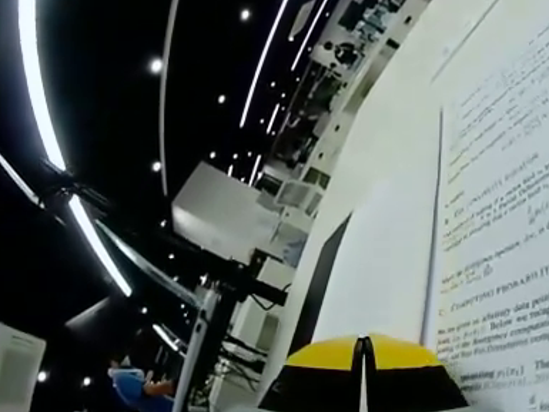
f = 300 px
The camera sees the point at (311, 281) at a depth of 407 millimeters.
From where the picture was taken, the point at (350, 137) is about 798 millimeters away.
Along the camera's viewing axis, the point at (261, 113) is 5661 millimeters out.
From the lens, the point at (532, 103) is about 84 millimeters away.
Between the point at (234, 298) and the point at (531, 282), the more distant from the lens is the point at (234, 298).
